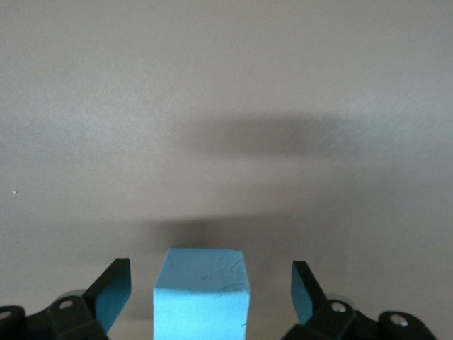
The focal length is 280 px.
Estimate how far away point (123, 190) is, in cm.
20.9
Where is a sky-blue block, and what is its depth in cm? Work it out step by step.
Position in the image: (202, 288)
Endpoints: (153, 293), (249, 293)
Size in pixels = 249 - 153 = 96 px
Physical size: about 5.6 cm
Distance from the camera = focal length * physical size / size in pixels = 280 * 5.6 / 96 = 16.3 cm
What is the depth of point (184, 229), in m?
0.215
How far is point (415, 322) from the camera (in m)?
0.095
